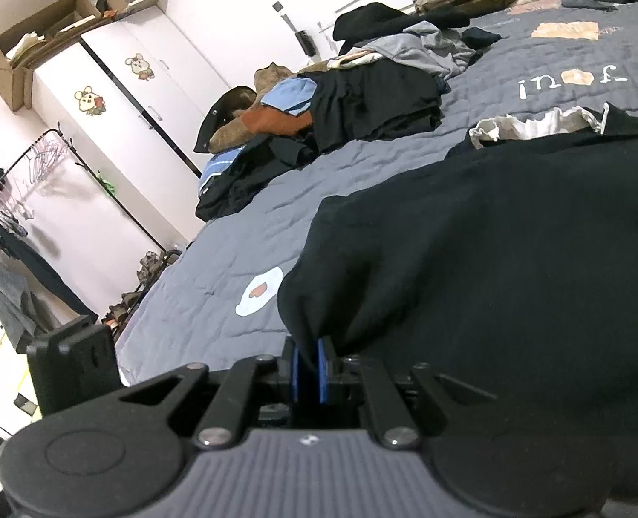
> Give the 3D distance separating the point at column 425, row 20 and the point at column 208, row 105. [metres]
1.994 m.
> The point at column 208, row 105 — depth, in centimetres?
210.4 cm.
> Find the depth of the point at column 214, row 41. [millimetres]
1937 mm.
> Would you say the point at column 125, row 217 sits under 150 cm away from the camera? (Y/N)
N.
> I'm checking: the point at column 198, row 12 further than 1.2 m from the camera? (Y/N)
Y.
